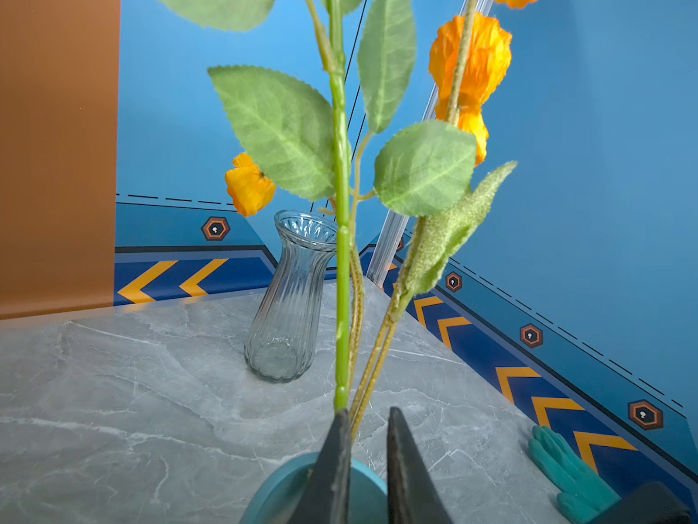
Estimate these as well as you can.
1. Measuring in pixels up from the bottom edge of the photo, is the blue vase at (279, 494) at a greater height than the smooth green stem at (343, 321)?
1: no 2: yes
1: no
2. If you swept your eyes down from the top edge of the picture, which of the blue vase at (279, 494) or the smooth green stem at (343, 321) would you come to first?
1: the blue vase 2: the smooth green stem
2: the smooth green stem
